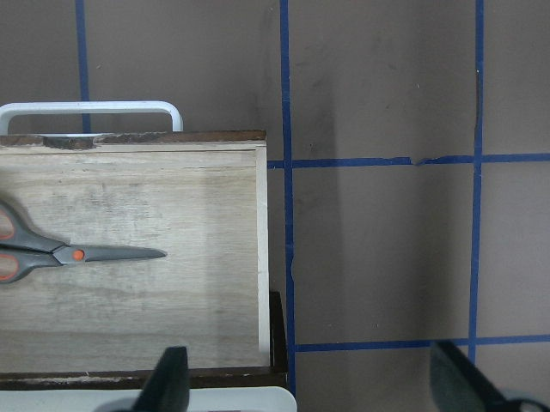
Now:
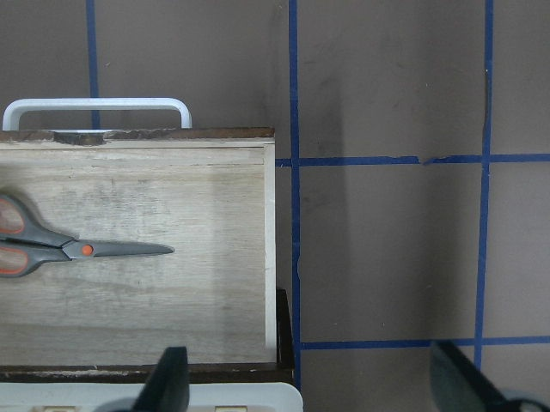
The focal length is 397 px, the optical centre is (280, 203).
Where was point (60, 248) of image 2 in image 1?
[51, 253]
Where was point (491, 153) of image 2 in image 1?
[483, 153]
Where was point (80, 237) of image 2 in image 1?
[71, 242]
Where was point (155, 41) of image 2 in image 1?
[145, 44]
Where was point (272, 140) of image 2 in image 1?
[264, 143]
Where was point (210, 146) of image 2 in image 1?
[202, 149]
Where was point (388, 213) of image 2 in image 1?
[382, 214]
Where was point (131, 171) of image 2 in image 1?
[123, 175]
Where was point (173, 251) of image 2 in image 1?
[165, 255]
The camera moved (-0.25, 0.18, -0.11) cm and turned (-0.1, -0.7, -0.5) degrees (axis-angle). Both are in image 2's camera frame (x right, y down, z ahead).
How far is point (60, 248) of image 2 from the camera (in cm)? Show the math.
Match in image 1: (51, 253)
Lens distortion: small
Without the rotation = (51, 253) rotated by (0.1, 0.7, 0.5) degrees = (57, 250)
Shift in x = 57 - 60 = -3 px, too small to triangulate
Estimated depth ≈ 38.2 cm
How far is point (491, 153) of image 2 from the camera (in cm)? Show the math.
Match in image 1: (483, 153)
Lens distortion: small
Without the rotation = (483, 153) rotated by (0.1, 0.7, 0.5) degrees = (490, 154)
Shift in x = 490 - 491 = -1 px, too small to triangulate
Estimated depth ≈ 49.8 cm
